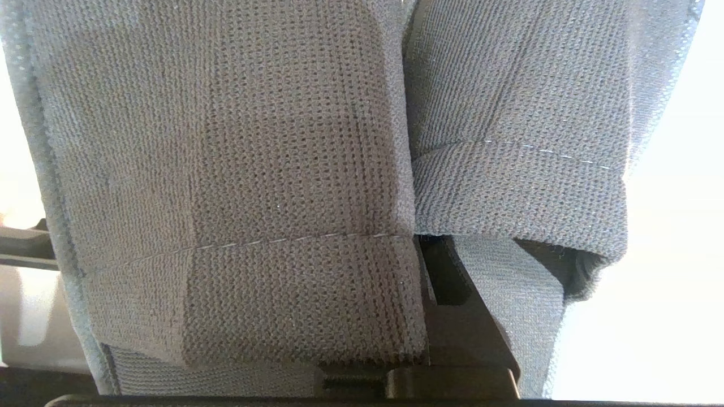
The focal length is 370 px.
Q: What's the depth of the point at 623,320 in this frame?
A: 60.1cm
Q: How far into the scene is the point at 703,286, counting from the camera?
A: 59.2cm
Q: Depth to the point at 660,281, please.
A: 58.8cm
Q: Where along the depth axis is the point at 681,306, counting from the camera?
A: 59.9cm
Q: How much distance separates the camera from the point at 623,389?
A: 63.1cm
